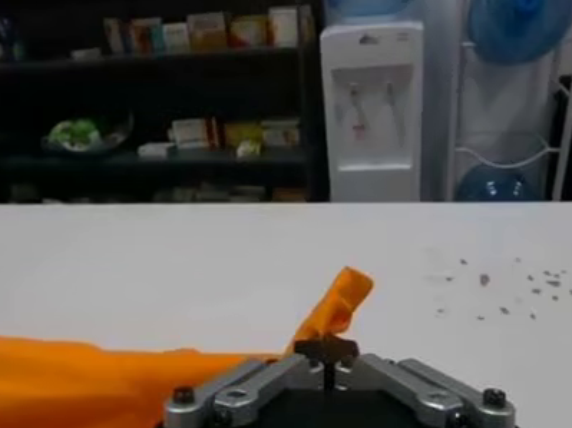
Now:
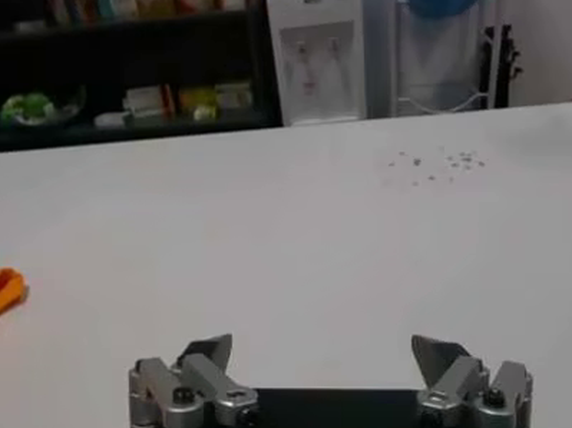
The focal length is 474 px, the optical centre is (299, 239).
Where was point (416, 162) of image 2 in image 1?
[483, 279]
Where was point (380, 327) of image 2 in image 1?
out of view
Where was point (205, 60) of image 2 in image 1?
[255, 95]
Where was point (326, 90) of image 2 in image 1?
[377, 135]
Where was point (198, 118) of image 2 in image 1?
[241, 154]
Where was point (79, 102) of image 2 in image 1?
[125, 130]
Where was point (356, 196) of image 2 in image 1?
[397, 329]
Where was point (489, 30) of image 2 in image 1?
[565, 79]
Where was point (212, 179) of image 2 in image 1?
[218, 275]
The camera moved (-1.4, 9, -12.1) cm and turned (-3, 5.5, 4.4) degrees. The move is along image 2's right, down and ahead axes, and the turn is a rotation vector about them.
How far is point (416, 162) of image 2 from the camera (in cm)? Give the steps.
Match in image 1: (483, 279)
Lens distortion: small
Corrected for the turn = (483, 279) rotated by (3, -5.5, -4.4) degrees = (434, 241)
Disparity in y = 241 - 162 = 79 px
Pixels from centre = 241 - 239 = 2 px
Depth = (focal length × move down - pixels from centre × move ahead) / disparity = (474 × 9 - 2 × (-12.1)) / 79 = (4266 - (-24.2)) / 79 = 4290.2 / 79 = 54.3 cm
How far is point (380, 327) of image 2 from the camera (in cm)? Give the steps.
Match in image 1: out of view, so can't triangulate
Estimated depth ≈ 33.4 cm
